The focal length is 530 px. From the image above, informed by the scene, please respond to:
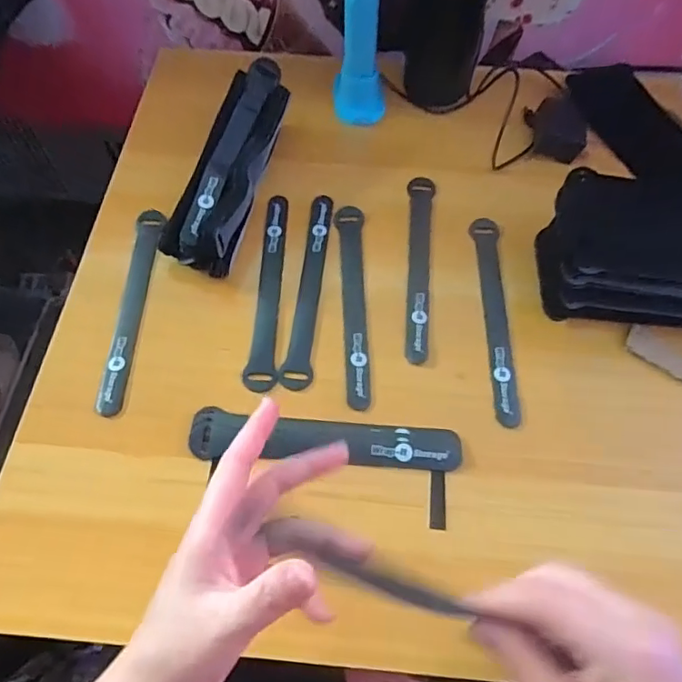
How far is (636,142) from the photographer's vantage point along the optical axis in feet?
2.085

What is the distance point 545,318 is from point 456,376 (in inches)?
3.86

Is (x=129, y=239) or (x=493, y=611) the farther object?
(x=129, y=239)

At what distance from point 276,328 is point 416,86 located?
1.172ft

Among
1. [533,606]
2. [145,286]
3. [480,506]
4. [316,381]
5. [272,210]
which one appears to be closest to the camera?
[533,606]

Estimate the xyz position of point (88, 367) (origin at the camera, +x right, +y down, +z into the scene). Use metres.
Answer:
(-0.201, 0.021, 0.426)

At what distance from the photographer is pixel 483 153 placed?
1.865 feet

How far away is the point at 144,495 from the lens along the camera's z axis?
0.410 metres

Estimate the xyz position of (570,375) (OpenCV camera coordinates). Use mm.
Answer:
(190, 28, 442)

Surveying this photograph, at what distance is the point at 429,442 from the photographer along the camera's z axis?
401 millimetres

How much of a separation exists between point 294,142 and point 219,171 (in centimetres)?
12.0

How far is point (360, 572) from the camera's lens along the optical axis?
10.97 inches

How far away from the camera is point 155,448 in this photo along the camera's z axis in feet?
1.382

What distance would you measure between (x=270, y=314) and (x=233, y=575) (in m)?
0.251

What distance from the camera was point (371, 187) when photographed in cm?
54.6

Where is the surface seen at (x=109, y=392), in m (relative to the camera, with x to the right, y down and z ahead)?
(-0.183, 0.041, 0.422)

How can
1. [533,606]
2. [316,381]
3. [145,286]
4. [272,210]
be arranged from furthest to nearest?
[272,210], [145,286], [316,381], [533,606]

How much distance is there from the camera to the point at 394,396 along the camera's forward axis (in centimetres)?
42.4

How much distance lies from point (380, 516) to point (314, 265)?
228mm

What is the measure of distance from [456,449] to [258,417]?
0.564 feet

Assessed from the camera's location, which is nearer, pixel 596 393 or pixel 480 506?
pixel 480 506

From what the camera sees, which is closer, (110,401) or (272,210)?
(110,401)

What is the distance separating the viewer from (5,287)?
1047 millimetres
